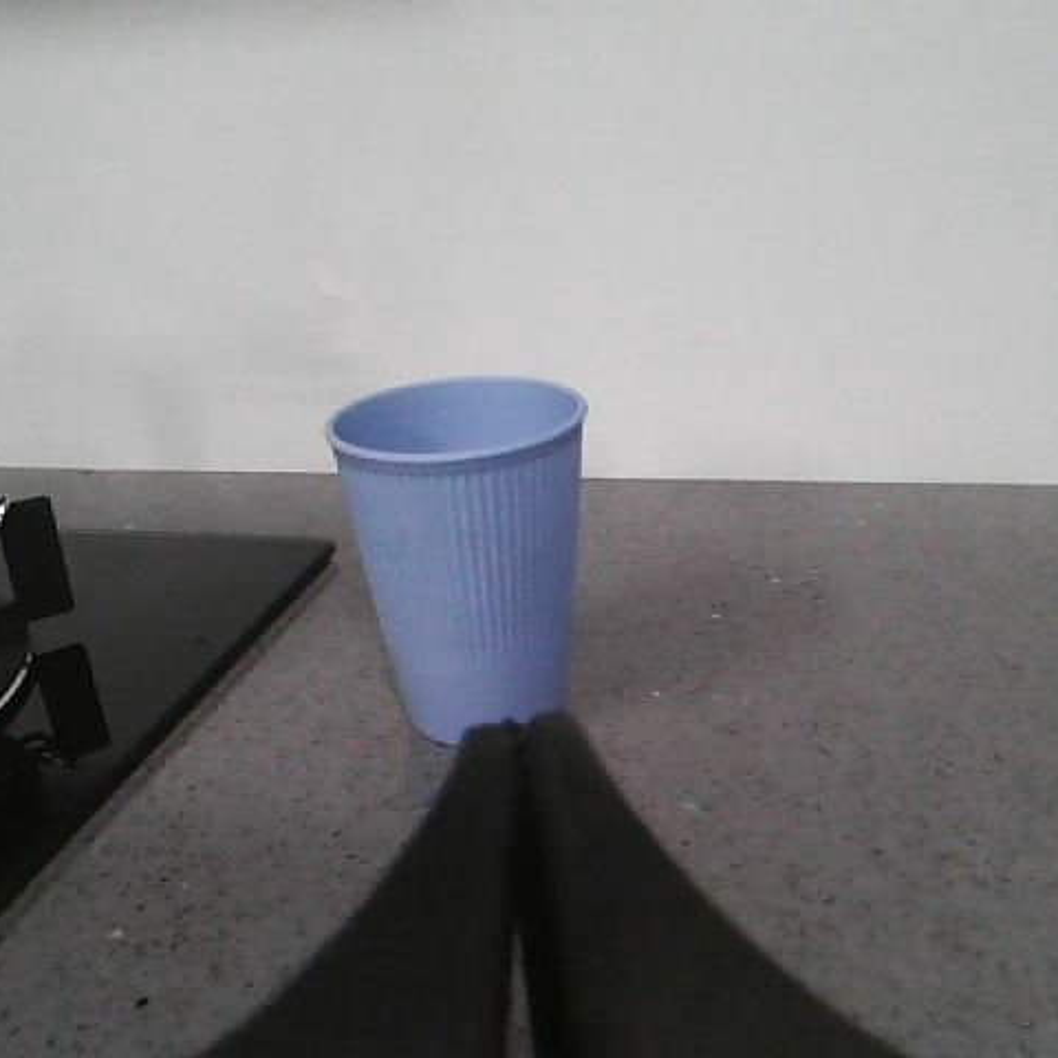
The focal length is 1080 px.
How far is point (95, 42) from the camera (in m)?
0.555
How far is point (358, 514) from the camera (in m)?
0.330
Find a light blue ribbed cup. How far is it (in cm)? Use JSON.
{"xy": [461, 468], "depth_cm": 30.4}
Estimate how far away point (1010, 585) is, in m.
0.436
